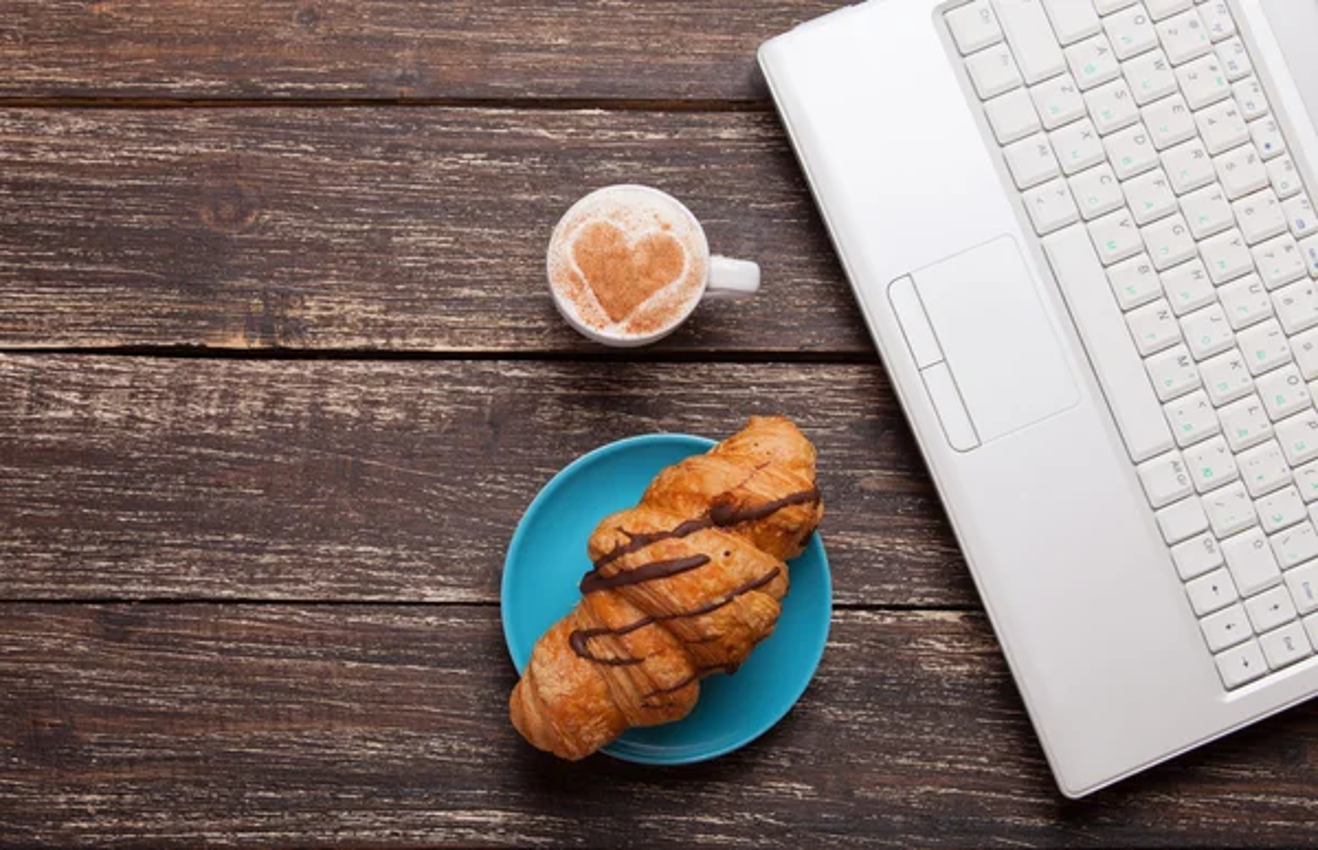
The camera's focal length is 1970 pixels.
Query: How wide does the white cup measure, in m? Just the number.
Result: 0.087
Query: How long does the croissant measure from end to end, in m? Just the number.
Result: 0.157
Query: Estimate the distance that separates the blue plate near <565, 567> and the croissant near <673, 594>. Report lengths in m. Just the number.
Result: 0.076
